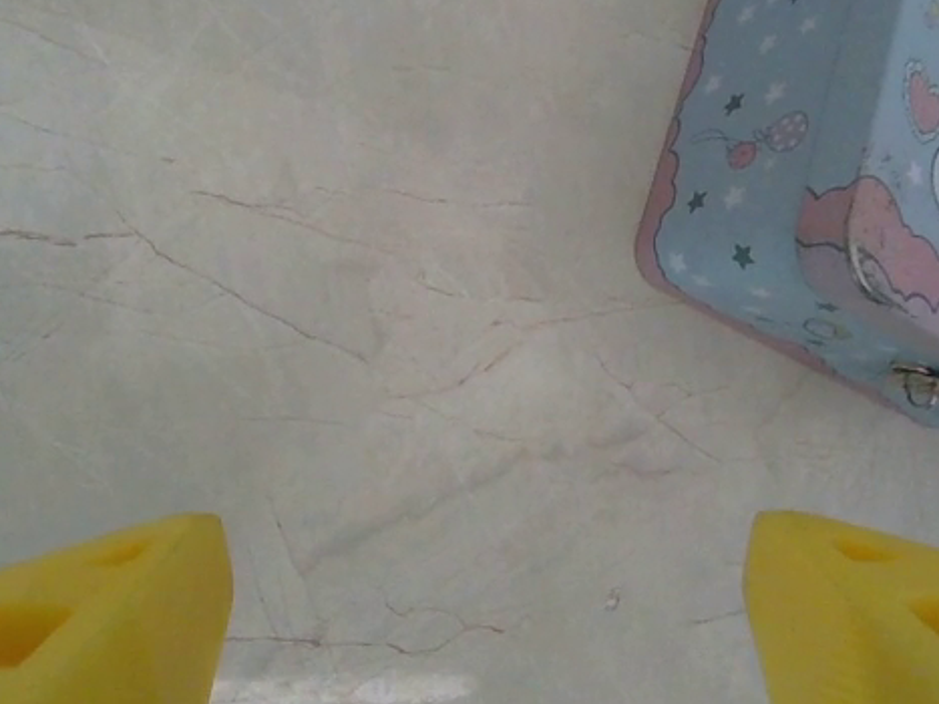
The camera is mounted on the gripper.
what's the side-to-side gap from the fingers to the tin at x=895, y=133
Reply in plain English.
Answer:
The left/right displacement of the tin at x=895, y=133 relative to the tool tip is 94 mm right.
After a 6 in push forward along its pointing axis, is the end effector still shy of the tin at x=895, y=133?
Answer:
No
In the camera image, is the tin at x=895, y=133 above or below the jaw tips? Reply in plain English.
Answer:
In the camera image, the tin at x=895, y=133 is above the jaw tips.
